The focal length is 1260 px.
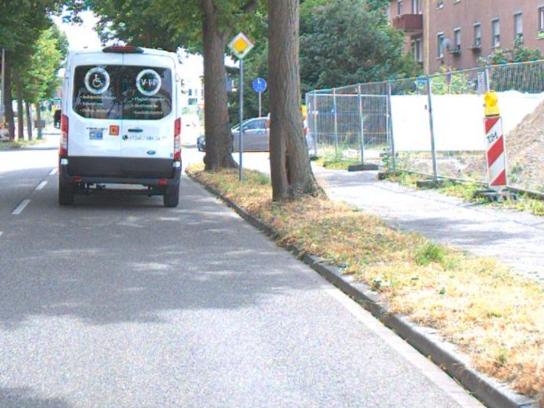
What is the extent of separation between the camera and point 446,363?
8.12 meters

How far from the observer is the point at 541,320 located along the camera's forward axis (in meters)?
8.50

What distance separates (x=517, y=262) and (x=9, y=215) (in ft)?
29.7

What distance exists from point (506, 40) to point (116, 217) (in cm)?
4613

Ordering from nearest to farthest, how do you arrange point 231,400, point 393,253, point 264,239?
point 231,400 → point 393,253 → point 264,239

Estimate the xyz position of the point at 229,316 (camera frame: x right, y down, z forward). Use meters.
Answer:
(-0.33, 0.81, 9.69)

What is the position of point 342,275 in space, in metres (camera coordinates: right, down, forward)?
(0.64, 0.63, 11.87)

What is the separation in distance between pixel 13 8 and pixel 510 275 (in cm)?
5137

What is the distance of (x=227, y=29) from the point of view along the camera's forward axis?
29.8 meters

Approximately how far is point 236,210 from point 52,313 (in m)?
11.2

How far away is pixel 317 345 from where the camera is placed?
28.0ft

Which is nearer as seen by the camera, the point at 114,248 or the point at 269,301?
the point at 269,301

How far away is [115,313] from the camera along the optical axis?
963cm

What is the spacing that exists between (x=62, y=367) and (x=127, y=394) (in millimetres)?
716

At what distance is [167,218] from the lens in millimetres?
18972

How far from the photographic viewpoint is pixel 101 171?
63.4 feet

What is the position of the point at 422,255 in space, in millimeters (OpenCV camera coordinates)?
(1434, 462, 12406)

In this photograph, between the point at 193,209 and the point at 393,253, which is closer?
the point at 393,253

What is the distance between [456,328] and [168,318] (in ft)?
7.12

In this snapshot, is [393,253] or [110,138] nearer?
[393,253]

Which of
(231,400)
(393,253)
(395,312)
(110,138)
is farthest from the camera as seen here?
(110,138)

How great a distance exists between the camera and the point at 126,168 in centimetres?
1937

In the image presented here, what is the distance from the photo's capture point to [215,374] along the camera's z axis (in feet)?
25.2
